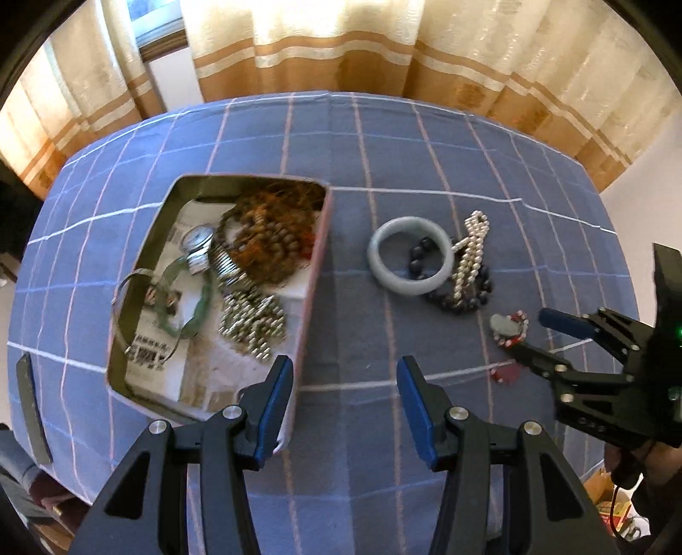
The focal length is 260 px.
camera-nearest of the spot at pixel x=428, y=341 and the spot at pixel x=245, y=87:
The spot at pixel x=428, y=341.
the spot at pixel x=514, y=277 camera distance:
232 mm.
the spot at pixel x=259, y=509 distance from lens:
149 mm.
